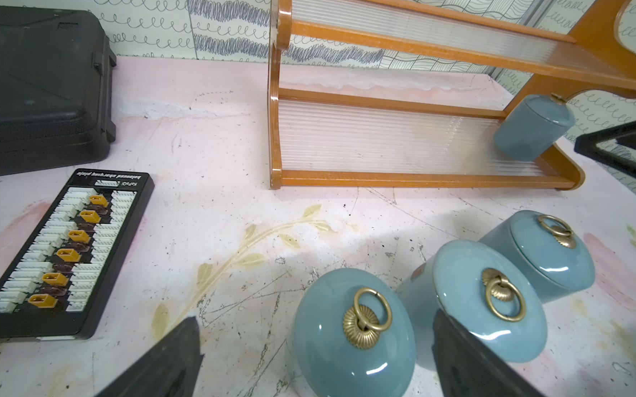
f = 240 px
1. Give the depth of the spot at pixel column 187, row 307 relative to the camera. (in meters) Digits only.
0.207
2. Distance of the spot at pixel column 187, row 307 relative to the spot at pixel column 66, row 33, in meters? Digits only.
0.348
3. What's the depth of the spot at pixel column 565, row 203 in this frame, in meters? Digits only.
0.394
